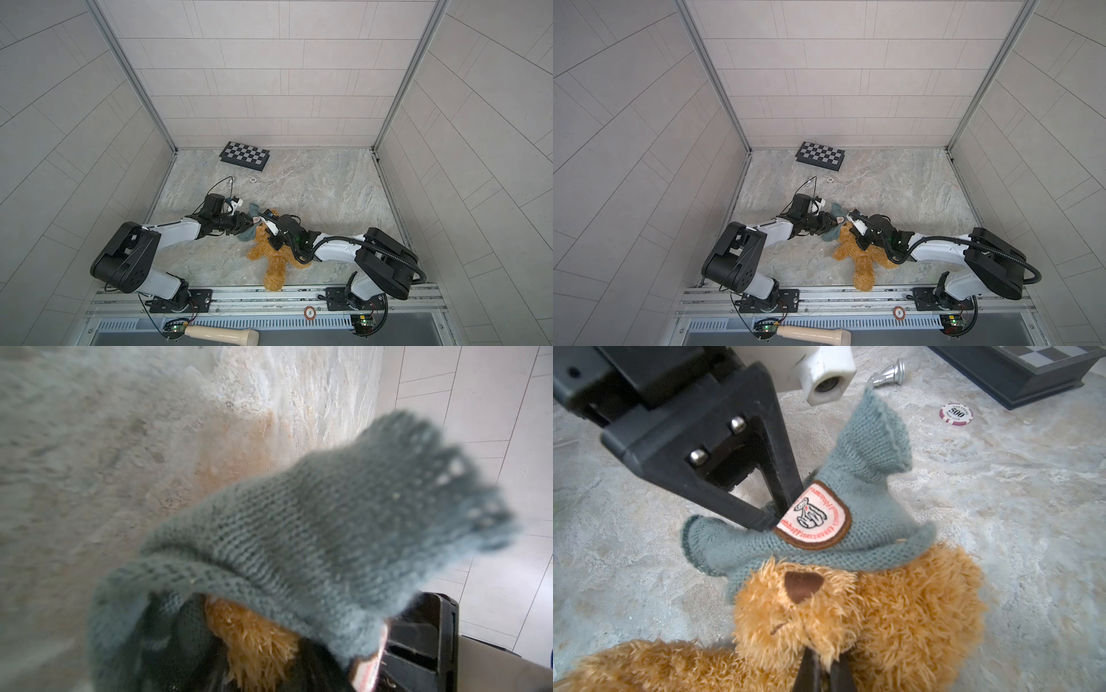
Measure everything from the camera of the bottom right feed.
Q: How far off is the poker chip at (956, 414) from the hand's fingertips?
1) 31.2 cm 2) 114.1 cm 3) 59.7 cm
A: 1
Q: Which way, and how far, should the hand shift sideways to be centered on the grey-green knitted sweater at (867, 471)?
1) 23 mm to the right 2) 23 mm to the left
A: 1
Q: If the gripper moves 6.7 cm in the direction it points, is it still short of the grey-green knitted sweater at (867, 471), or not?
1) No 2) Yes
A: 1
